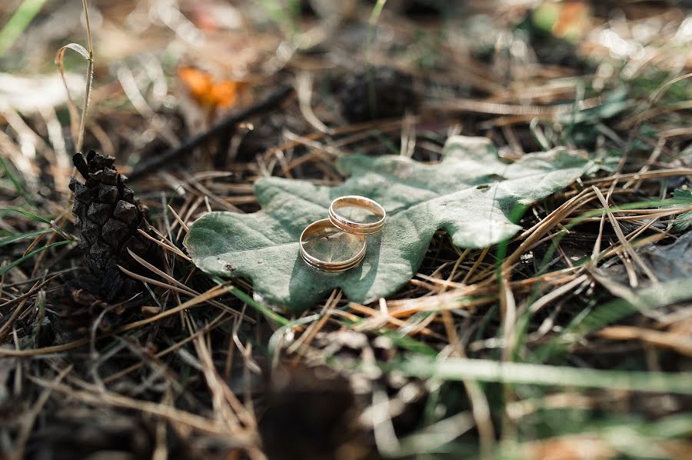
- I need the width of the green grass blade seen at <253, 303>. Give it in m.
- Approximately 0.002 m.
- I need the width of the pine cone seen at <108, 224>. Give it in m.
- Approximately 0.020 m.
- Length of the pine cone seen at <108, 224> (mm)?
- Approximately 44 mm.
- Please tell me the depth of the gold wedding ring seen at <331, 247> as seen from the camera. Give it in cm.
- Approximately 20.9 cm.
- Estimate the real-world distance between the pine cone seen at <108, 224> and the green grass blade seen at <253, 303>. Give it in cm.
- Approximately 5.1 cm.
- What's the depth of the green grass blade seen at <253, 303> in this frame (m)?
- Approximately 0.182 m.
